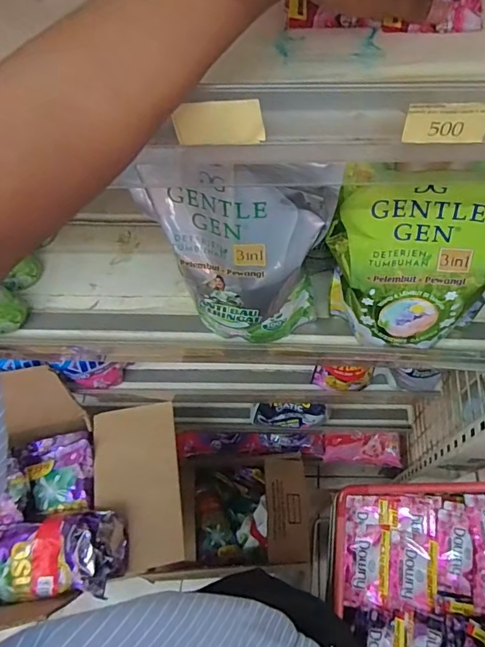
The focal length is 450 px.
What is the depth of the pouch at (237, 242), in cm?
44.3
